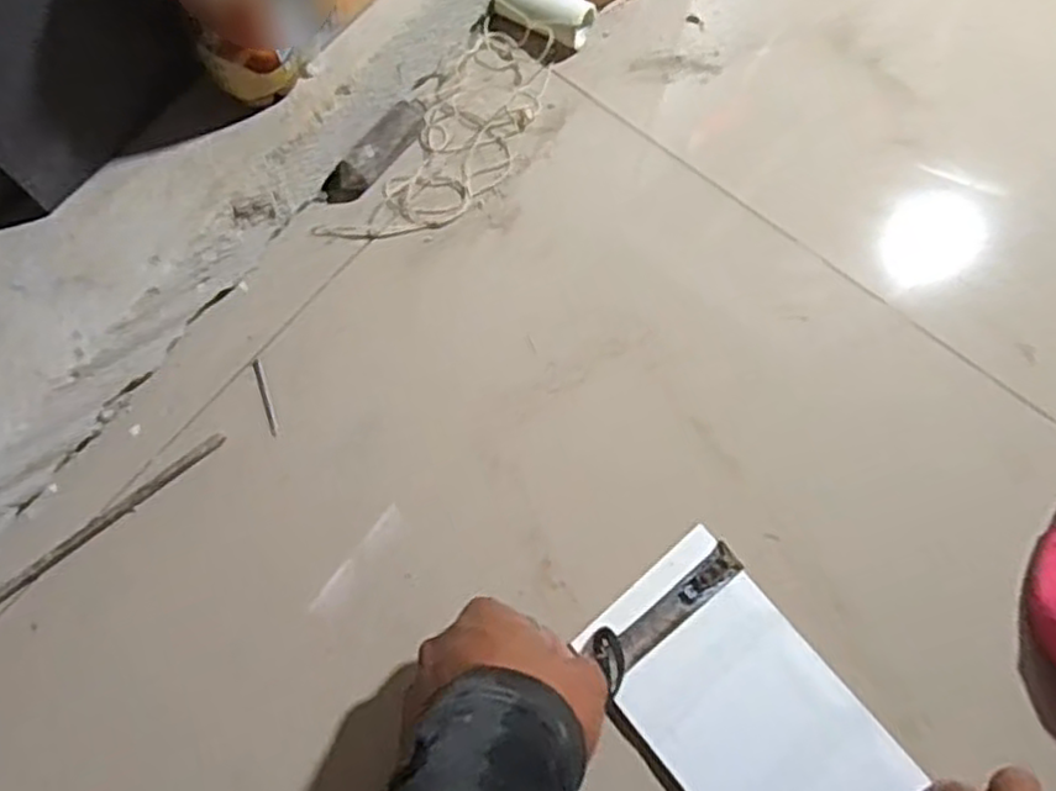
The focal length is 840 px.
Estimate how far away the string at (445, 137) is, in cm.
57.5
